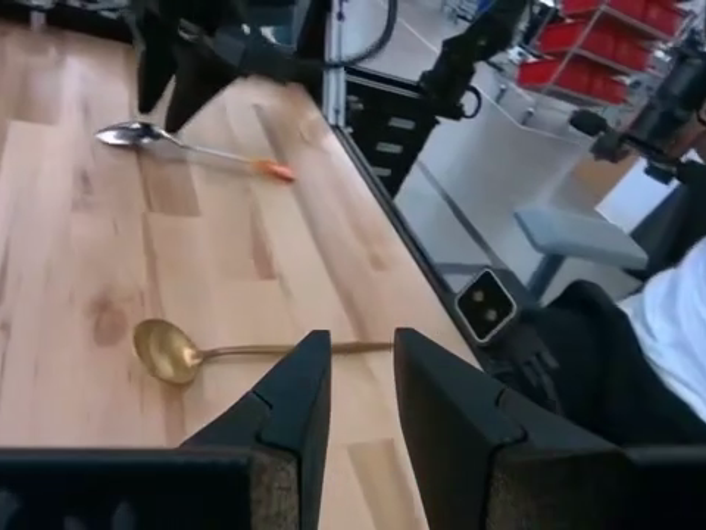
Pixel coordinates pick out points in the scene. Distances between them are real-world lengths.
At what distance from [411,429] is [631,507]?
5.5cm

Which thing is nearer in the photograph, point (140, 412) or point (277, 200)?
point (140, 412)

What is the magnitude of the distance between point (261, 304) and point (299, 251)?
2.84 inches

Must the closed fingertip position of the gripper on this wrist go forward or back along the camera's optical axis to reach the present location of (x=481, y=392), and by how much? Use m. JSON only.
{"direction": "back", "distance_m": 0.035}

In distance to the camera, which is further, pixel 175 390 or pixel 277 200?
pixel 277 200

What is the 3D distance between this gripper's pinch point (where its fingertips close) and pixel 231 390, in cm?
17.0

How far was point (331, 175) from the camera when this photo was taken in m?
0.49

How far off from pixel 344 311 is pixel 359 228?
0.366ft

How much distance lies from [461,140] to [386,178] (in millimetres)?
2654

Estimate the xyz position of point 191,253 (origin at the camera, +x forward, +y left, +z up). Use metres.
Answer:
(0.323, 0.112, 0.008)

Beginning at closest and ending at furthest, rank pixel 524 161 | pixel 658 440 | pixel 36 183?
pixel 36 183 → pixel 658 440 → pixel 524 161

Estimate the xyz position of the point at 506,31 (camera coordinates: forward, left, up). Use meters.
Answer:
(0.689, -0.217, 0.331)

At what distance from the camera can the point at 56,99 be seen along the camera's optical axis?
394 mm

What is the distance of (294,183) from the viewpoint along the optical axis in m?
0.45

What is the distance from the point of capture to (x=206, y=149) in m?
0.43

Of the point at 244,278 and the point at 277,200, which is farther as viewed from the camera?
the point at 277,200

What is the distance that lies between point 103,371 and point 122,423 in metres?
0.03

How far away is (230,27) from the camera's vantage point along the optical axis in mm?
303

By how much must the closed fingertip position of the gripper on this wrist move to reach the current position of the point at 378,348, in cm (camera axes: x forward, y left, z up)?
(22.0, -1.4, -3.7)

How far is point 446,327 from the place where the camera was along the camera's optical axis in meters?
0.38

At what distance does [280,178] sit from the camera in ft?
1.45

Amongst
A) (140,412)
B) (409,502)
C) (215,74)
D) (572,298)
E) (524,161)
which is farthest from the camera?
(524,161)

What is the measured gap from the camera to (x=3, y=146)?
0.33 m

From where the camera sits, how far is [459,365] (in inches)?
3.36

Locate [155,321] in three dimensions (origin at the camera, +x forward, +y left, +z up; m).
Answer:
(0.264, 0.113, -0.032)

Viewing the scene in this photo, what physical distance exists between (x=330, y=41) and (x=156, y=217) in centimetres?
37.0

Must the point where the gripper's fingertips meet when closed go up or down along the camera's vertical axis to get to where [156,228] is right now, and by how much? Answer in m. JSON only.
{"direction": "up", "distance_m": 0.045}
